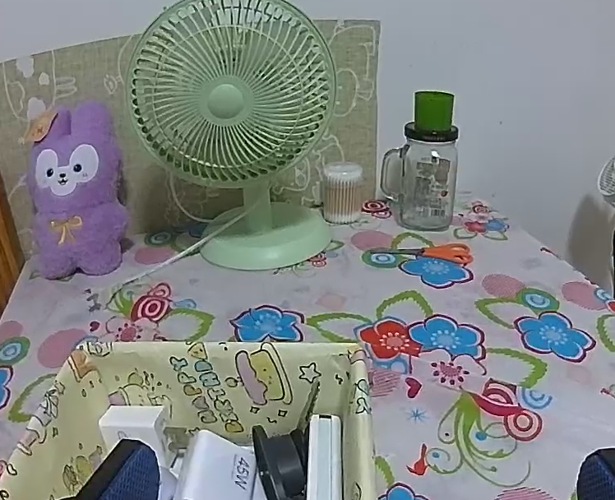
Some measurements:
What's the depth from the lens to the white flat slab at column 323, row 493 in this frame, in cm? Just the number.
26
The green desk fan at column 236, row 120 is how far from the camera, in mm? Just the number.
481
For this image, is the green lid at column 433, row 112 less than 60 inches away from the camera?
yes
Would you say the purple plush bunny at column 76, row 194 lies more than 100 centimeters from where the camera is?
no
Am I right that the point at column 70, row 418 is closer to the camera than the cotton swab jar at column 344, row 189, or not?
yes
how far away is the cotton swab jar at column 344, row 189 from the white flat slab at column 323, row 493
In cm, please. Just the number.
49
